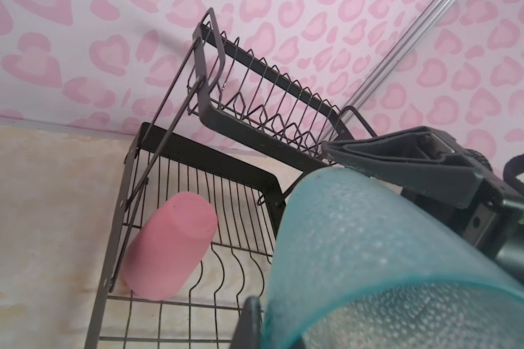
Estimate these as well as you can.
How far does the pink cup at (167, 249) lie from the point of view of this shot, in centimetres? Approx. 29.7 centimetres
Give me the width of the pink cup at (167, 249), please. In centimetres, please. Approx. 7.0 centimetres
